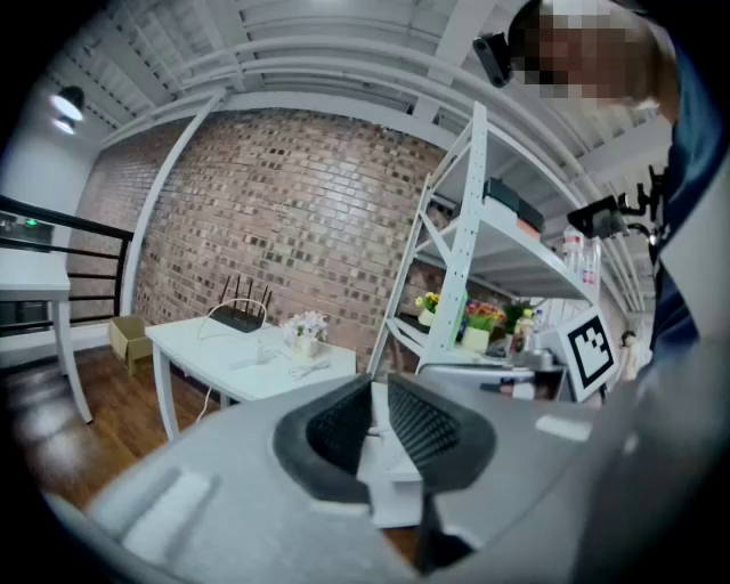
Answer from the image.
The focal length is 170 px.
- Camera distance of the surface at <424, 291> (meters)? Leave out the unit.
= 1.01
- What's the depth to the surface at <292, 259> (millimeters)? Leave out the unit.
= 946
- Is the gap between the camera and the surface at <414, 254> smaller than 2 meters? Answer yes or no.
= Yes.
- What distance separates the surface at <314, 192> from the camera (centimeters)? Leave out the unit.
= 95
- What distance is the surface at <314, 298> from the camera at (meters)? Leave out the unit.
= 0.96
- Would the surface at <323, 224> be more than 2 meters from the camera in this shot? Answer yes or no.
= No.
